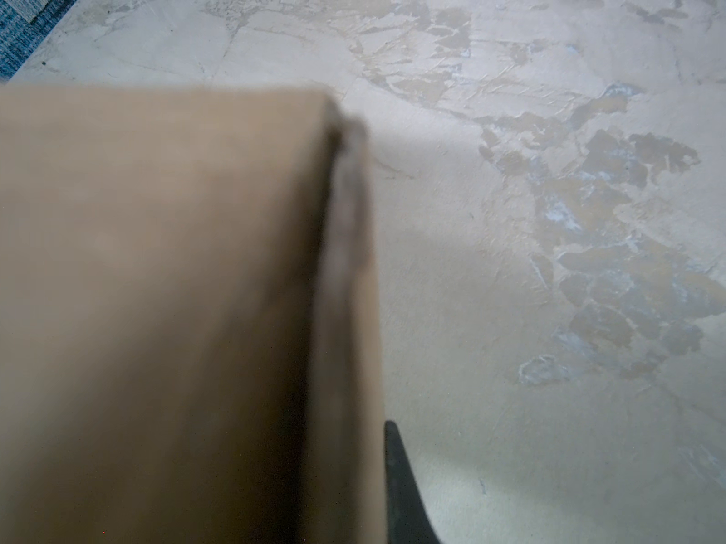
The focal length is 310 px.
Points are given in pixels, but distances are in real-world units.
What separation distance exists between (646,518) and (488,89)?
249mm

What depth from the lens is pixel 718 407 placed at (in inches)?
5.55

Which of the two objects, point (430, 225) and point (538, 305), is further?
point (430, 225)

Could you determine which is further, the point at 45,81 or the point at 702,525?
the point at 45,81

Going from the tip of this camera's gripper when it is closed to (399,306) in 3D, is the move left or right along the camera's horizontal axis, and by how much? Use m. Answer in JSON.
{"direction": "right", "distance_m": 0.020}

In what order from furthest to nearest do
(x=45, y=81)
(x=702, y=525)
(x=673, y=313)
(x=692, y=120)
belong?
(x=45, y=81) > (x=692, y=120) > (x=673, y=313) > (x=702, y=525)

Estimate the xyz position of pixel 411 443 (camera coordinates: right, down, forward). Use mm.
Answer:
(26, 85, 162)

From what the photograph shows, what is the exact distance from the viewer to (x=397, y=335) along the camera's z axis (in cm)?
18.1

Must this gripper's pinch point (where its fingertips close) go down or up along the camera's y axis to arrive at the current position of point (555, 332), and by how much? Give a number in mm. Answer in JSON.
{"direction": "up", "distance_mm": 18}

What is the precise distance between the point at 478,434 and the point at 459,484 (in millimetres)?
24

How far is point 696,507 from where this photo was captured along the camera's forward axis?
132 mm

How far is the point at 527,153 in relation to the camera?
20.1 cm

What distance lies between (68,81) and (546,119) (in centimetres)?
45.9

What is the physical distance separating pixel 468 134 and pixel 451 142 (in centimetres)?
1.4

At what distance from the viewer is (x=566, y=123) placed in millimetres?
202

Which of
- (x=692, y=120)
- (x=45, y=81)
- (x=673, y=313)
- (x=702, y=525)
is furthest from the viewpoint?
(x=45, y=81)

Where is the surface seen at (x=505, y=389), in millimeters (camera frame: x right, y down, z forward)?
(76, 59, 161)

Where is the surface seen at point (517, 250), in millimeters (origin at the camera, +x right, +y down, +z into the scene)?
(94, -12, 182)

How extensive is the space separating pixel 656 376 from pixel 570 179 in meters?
0.113

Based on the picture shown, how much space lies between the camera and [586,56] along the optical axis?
0.216m

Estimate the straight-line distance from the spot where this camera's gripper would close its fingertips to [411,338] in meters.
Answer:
0.089

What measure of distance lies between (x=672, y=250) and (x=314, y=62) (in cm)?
28.7

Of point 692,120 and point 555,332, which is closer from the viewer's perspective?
point 555,332

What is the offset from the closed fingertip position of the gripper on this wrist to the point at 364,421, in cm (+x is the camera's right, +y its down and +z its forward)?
(-0.1, 2.6, 7.2)

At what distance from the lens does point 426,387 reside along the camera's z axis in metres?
0.169

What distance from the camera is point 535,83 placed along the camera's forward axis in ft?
0.712

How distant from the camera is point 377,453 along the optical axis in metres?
0.102
